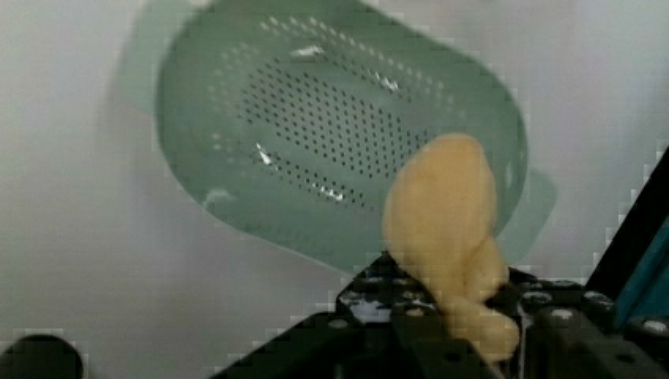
Is the spot at (575, 363) at a shallower depth than the spot at (193, 352)?
Options: No | Yes
Answer:
Yes
Is the spot at (251, 356) at a shallower depth than the spot at (584, 166)?
Options: No | Yes
Answer:
Yes
Is the spot at (532, 191) at a shallower depth than the spot at (346, 341)?
Options: No | Yes
Answer:
No
What distance is there between the spot at (575, 363) and the spot at (532, 191)?
Options: 12.7 inches | 26.3 inches
Answer:
12.7 inches
